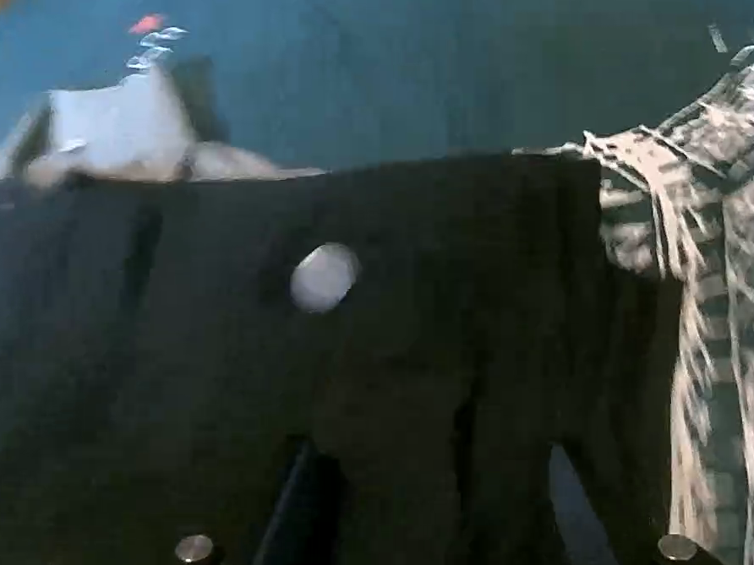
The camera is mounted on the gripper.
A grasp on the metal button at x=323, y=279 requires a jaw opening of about 2.1 cm.
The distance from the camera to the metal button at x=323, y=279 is 13.9 cm.
